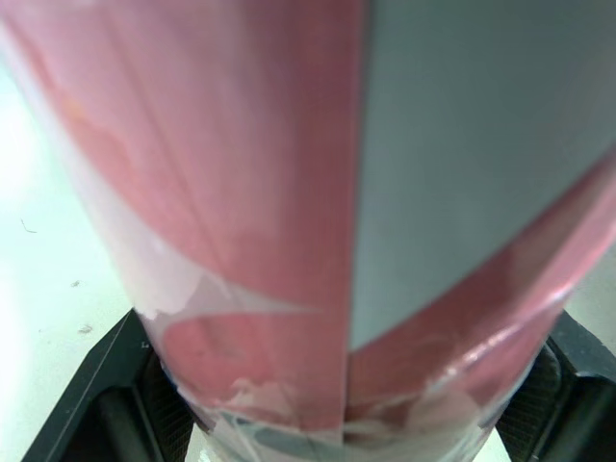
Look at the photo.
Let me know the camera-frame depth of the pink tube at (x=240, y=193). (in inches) Roughly 2.5 inches
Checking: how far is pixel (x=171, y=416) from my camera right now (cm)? Roughly 6.6 centimeters
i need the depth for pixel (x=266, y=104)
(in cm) Roughly 6.1 centimeters
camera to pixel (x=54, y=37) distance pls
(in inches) Roughly 2.9 inches
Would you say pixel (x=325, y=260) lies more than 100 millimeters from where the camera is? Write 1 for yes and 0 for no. 0
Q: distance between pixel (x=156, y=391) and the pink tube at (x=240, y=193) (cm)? Roughly 3.6 centimeters
